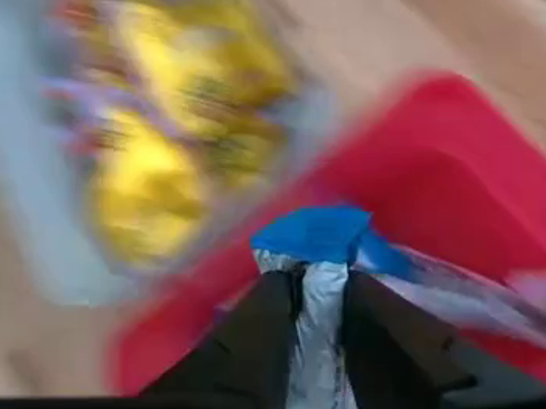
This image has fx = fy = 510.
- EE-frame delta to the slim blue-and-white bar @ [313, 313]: 0.2 centimeters to the left, 0.0 centimeters down, 0.9 centimeters back
